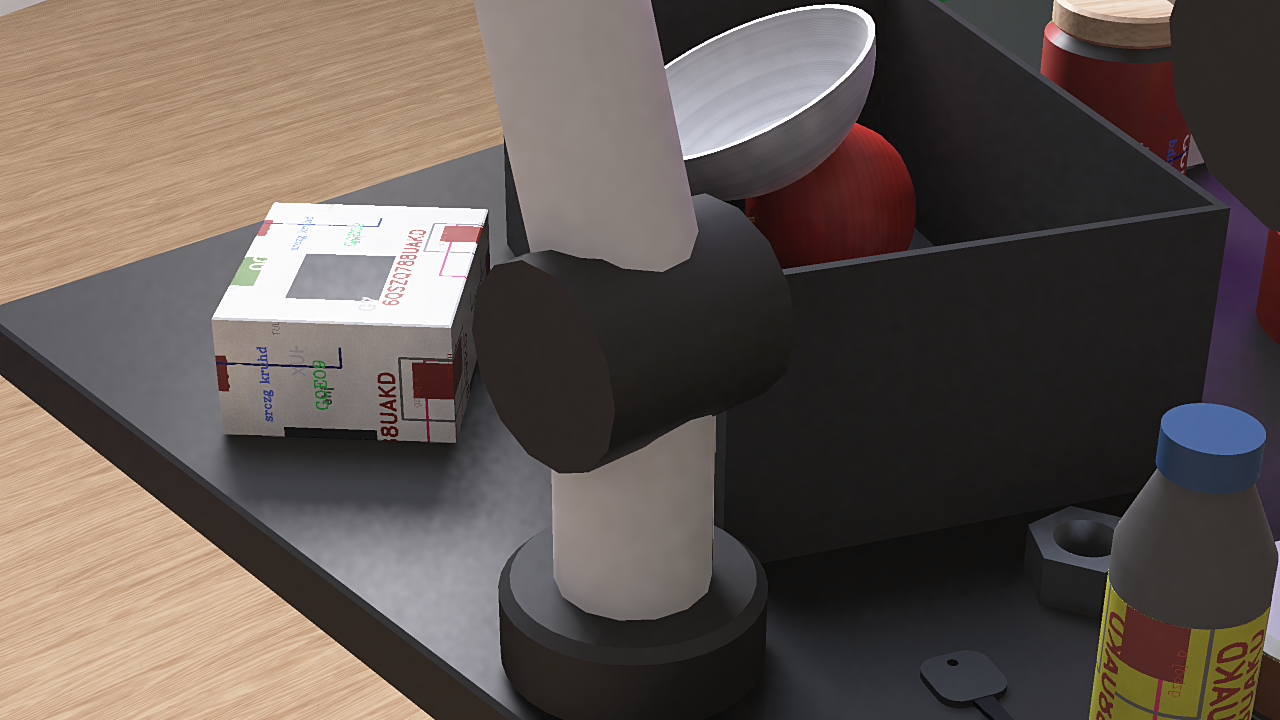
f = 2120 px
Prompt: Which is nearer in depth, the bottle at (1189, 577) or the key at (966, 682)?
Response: Looks like the bottle.

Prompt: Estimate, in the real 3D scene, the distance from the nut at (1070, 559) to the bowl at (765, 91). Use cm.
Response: Roughly 30.3 cm.

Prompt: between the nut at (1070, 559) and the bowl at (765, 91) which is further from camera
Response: The bowl is the farther one.

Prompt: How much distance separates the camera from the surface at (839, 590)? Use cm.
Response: Somewhere near 78.0 cm.

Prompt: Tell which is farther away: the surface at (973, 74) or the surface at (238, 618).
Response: The surface at (238, 618) is further away.

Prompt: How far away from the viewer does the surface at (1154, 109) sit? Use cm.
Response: Maybe 98.4 cm.

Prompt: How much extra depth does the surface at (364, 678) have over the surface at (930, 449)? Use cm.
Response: The surface at (364, 678) is 132.6 cm farther back.

